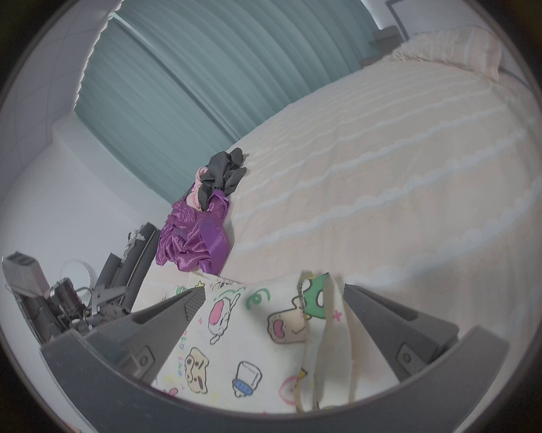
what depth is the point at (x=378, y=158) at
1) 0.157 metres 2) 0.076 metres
1
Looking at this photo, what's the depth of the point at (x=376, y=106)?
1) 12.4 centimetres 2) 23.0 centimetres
2
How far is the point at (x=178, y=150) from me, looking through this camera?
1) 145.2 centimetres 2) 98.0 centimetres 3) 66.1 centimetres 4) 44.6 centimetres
1
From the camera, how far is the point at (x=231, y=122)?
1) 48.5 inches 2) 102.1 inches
1
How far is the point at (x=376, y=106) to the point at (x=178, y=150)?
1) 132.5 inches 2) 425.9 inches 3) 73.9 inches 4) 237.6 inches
3
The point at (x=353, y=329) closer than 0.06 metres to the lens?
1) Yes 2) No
2
